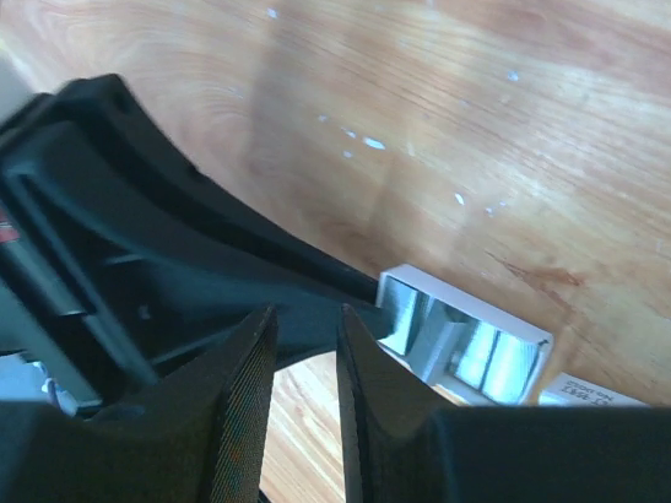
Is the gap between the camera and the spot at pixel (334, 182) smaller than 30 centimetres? yes
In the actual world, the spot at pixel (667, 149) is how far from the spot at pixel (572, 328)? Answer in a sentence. As the crow flies, the spot at pixel (667, 149) to the spot at pixel (572, 328) is 56 millimetres.
